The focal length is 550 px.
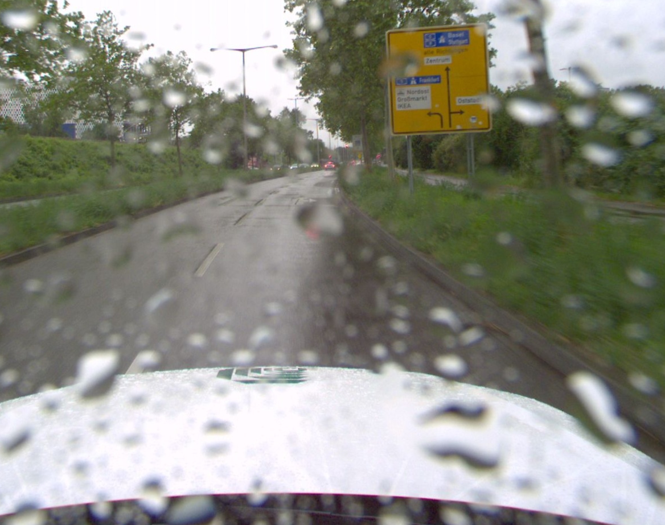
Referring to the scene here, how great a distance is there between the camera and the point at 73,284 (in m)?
6.61

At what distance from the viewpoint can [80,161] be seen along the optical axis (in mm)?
60278

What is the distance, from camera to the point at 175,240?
10.5 m

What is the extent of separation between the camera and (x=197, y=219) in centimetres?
1387

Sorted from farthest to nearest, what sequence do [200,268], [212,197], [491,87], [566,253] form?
[212,197]
[491,87]
[200,268]
[566,253]

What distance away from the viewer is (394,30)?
15885 millimetres

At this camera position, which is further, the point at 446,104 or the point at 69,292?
the point at 446,104

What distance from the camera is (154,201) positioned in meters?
16.4

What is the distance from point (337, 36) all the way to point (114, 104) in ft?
78.7

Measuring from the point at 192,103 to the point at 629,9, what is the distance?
41.1m

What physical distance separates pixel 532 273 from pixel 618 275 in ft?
2.29

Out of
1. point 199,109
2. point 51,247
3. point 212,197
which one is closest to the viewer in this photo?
point 51,247

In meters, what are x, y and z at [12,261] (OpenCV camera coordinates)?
(-4.83, 0.03, 7.87)

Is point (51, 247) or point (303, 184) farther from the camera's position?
point (303, 184)

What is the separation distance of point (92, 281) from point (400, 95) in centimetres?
1173

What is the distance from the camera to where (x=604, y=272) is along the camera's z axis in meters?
4.71

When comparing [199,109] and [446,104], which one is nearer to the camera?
[446,104]

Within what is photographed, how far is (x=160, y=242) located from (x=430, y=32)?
10.4 m

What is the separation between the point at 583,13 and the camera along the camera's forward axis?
14.9 metres

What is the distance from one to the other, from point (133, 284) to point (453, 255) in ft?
13.3

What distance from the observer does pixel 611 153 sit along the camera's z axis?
771 inches

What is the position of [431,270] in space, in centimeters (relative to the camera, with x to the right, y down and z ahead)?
(126, 6, 781)

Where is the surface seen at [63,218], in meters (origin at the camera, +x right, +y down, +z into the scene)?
(-5.16, -0.79, 9.97)
